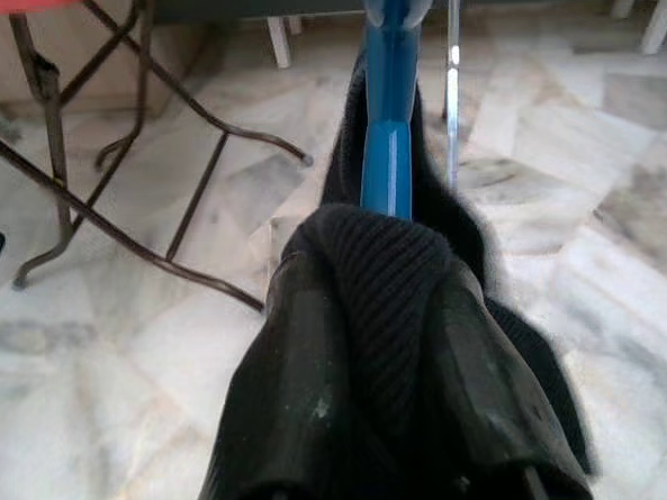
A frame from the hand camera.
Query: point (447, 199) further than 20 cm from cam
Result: no
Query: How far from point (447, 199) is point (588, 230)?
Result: approx. 96.4 cm
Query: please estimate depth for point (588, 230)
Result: approx. 93.8 cm
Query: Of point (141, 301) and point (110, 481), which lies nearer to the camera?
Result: point (110, 481)
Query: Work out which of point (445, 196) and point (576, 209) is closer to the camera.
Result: point (445, 196)
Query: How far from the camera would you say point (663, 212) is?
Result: approx. 94.3 cm
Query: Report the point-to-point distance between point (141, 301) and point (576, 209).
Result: approx. 95.0 cm
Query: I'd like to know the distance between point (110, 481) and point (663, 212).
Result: approx. 117.5 cm
